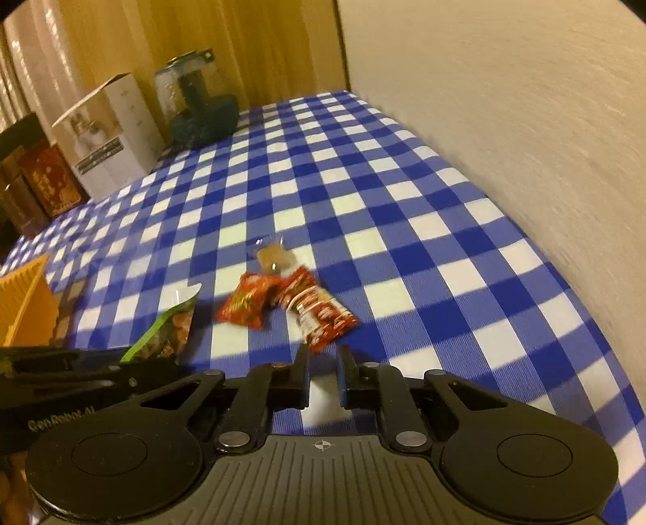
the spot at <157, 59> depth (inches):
15
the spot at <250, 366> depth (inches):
7
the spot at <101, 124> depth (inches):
13
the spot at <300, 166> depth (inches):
13
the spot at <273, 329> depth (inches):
8
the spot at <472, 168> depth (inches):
10
